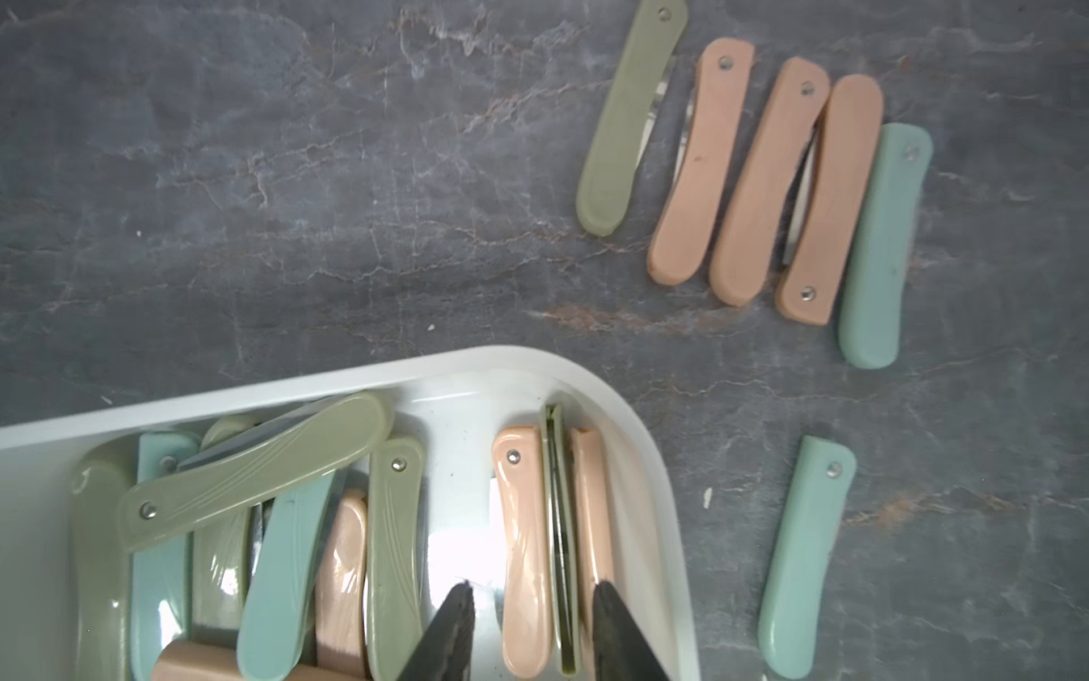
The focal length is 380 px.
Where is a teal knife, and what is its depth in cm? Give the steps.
Position in the image: (868, 315)
Edge pixels: (853, 241), (909, 250)
Span in the image = sqrt((909 - 853)^2 + (250 - 241)^2) = 57 px
Physical span ≈ 2.3 cm
Depth = focal length * physical span / span in the image = 380 * 2.3 / 57 = 15.3 cm
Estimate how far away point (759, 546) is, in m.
0.174
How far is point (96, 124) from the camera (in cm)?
17.2
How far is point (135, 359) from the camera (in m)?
0.173
